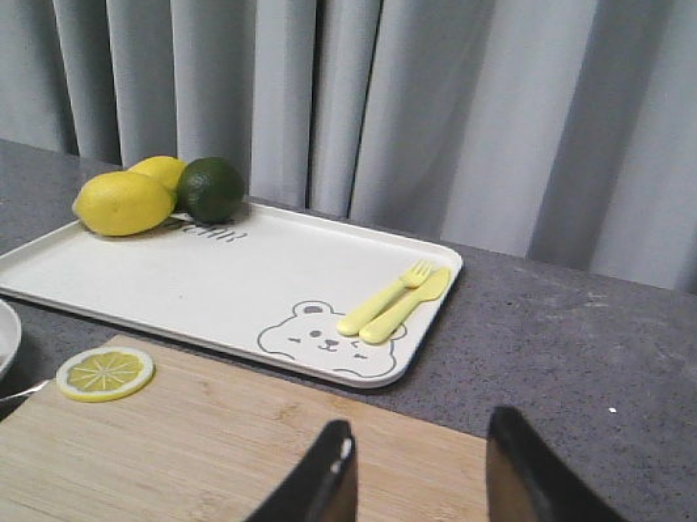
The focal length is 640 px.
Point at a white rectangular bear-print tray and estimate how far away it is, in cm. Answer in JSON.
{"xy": [257, 287], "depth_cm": 59.3}
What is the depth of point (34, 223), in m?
0.661
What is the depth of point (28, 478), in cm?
35.4
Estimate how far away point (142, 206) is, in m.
0.629
